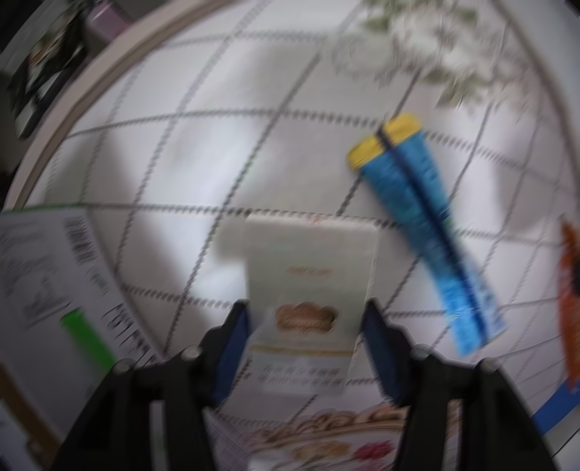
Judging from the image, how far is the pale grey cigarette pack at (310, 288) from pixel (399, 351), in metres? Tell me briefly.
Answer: Around 0.046 metres, point to point.
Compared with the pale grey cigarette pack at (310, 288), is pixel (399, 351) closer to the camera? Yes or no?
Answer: yes
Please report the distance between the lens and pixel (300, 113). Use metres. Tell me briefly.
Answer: It's about 0.100 metres away.
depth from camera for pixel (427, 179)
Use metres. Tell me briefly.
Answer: I'd estimate 0.100 metres.
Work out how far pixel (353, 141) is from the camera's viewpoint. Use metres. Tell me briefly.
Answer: Maybe 0.101 metres.
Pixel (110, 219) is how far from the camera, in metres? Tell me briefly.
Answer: Roughly 0.110 metres from the viewpoint.
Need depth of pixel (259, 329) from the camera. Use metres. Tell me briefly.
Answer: It's roughly 0.111 metres from the lens.
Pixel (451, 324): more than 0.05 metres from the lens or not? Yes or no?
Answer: yes
